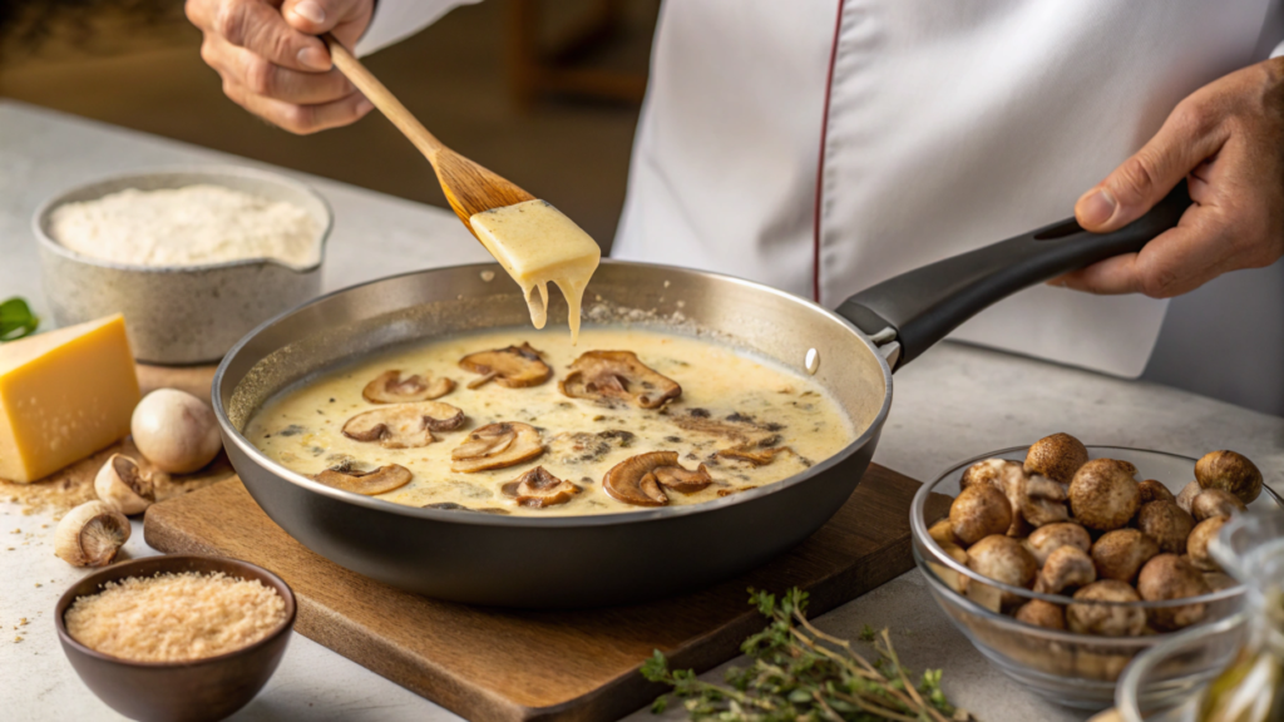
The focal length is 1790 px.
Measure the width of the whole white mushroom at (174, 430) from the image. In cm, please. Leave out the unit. 4.0
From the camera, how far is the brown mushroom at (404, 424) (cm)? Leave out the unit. 76.5
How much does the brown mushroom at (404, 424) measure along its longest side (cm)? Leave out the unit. 5.2
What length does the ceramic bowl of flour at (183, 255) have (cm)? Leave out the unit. 13.9
